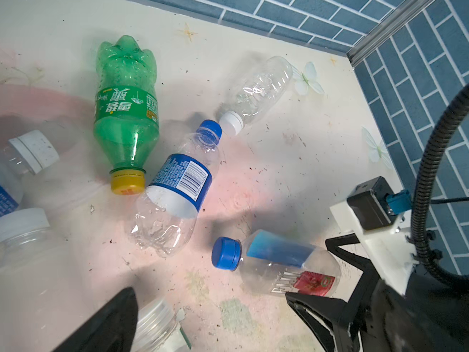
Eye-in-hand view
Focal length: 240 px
Operator: Measuring how far the green bottle at (125, 125) is from the blue cap at (226, 254), with the tape's end hooked on the blue cap at (226, 254), which way does the tape run across the photo: left or right?
Robot: Left
Operator: A person faces the camera. To push the blue cap at (226, 254) toward the green bottle at (125, 125), which way should they slide it, their right or left?
Robot: Right
Operator: Gripper shoves the white bottle at (168, 203) sideways, camera view: which way does it go, right or left?
Robot: Left
